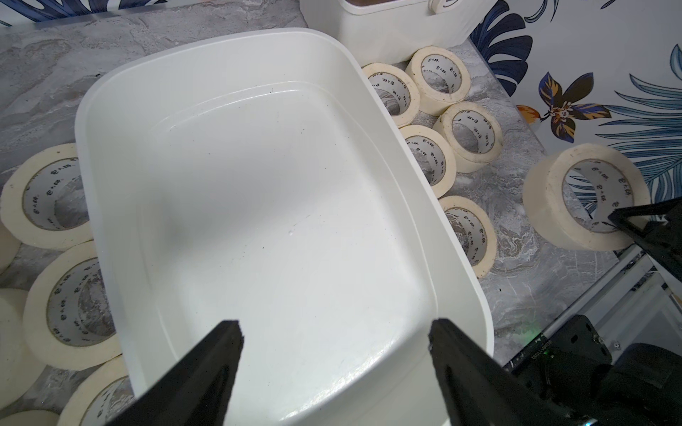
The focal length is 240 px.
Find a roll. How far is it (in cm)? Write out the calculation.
Location: (612, 173)
Opposite edges: (583, 249), (588, 143)
Size in the image = √((588 − 583)² + (249 − 143)²) = 106 px
Real size ≈ 11.5 cm
Depth = focal length × real size / size in the image = 240 × 11.5 / 106 = 26.0 cm
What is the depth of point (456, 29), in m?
0.433
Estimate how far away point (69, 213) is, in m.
0.290
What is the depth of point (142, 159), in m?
0.311
